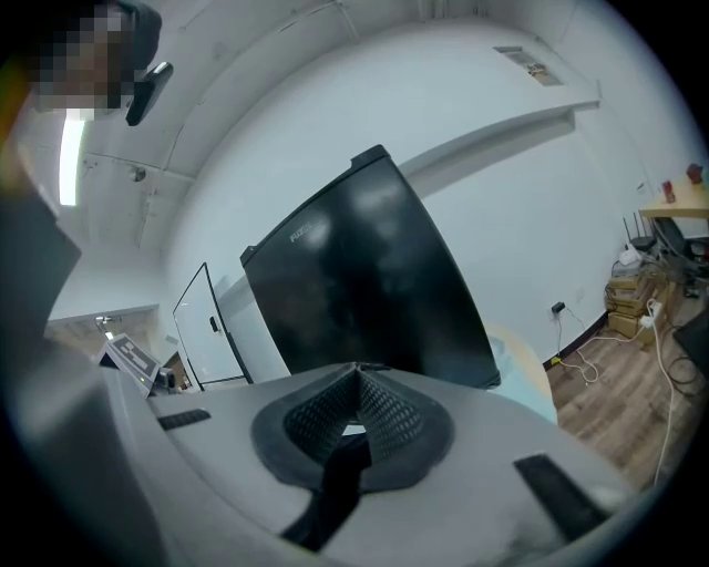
Find a black box. Give the pixel, then the depth in mm. Answer "None" if you can't see it.
(x=366, y=288), 263 millimeters
